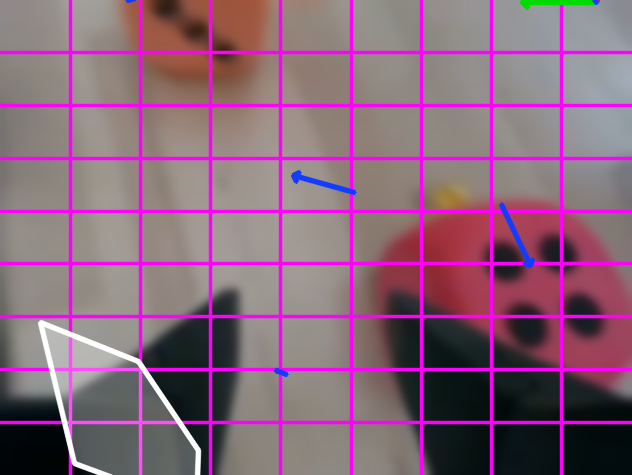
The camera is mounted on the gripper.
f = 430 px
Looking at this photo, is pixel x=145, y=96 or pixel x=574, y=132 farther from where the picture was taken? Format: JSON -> {"result": "pixel x=574, y=132"}
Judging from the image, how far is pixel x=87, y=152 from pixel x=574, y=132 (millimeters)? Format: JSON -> {"result_mm": 331}
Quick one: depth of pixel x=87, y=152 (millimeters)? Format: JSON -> {"result_mm": 241}
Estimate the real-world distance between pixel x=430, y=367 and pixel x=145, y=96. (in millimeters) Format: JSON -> {"result_mm": 247}
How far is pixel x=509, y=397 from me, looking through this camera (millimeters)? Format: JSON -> {"result_mm": 63}
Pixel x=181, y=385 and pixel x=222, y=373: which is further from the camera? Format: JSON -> {"result": "pixel x=222, y=373"}
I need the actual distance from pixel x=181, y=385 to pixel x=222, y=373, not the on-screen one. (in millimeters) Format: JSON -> {"result_mm": 24}
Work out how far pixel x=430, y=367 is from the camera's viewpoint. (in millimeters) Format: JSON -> {"result_mm": 85}
